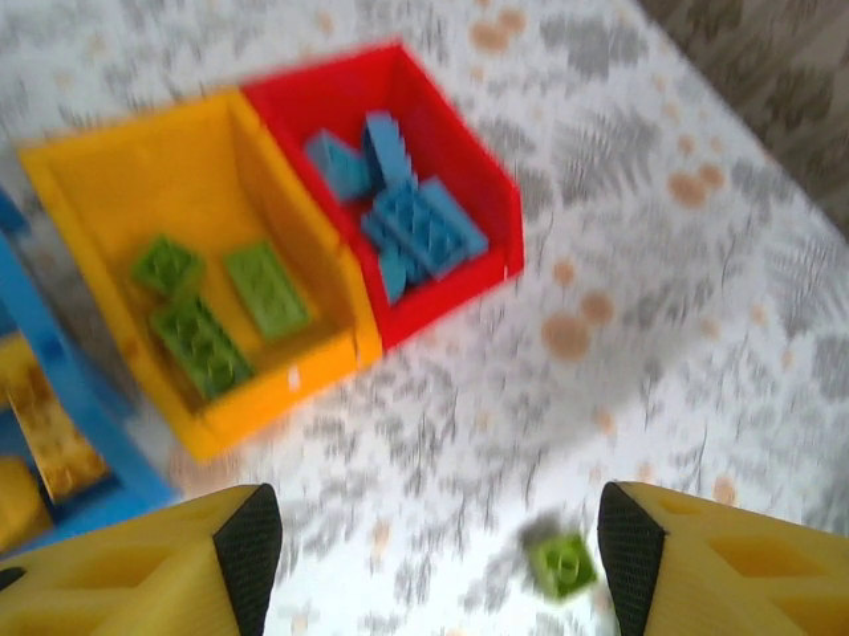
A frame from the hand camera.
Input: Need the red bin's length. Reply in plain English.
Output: Around 7.0in long.
